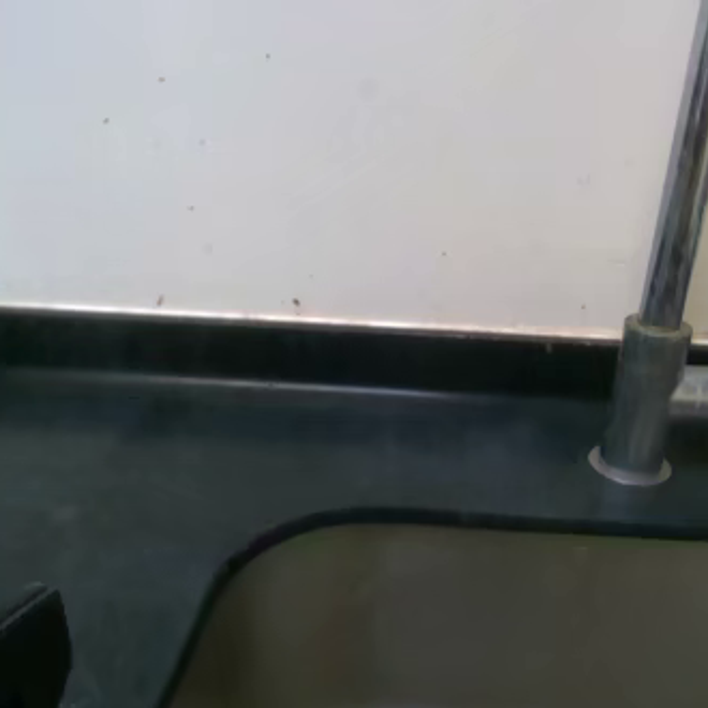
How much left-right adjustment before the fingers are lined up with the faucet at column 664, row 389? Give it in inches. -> About 4.6 inches right, I think.
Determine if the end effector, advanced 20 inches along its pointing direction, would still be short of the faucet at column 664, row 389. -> no
